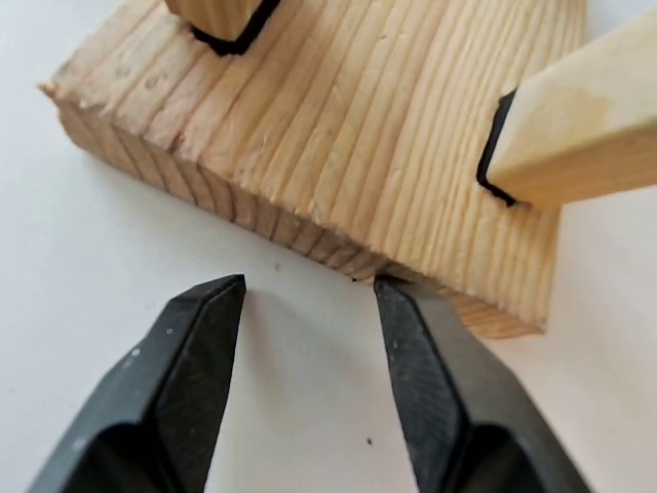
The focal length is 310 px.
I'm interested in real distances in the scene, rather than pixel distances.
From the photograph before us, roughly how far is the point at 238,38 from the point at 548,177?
102 mm

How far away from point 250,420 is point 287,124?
89mm

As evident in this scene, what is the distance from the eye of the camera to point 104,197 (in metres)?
0.101

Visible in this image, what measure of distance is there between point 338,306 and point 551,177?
0.079 m

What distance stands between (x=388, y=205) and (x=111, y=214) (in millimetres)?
88

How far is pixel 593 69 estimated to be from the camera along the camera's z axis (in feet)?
0.276

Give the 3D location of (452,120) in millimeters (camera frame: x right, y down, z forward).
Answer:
(47, -52, 113)

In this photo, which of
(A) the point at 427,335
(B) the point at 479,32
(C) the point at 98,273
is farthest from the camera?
(B) the point at 479,32

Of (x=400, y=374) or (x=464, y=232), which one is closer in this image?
(x=400, y=374)

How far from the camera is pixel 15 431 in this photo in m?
0.082

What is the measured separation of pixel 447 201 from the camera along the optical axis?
4.07 inches

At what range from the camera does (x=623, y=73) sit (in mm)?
76

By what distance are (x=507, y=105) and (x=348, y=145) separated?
0.066 metres

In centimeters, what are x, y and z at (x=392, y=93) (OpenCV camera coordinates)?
(2.4, -5.8, 10.6)

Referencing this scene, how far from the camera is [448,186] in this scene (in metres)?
0.105

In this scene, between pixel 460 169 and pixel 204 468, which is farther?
pixel 460 169

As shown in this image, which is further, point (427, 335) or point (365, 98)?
point (365, 98)

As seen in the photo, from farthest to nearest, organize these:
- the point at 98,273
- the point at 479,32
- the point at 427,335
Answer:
the point at 479,32 → the point at 98,273 → the point at 427,335

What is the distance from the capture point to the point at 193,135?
0.081m

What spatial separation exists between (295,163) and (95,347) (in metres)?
0.079

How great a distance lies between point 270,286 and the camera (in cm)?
10.8

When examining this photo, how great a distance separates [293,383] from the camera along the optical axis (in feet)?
0.334

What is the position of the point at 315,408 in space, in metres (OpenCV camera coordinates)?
(-0.002, 0.047, 0.102)
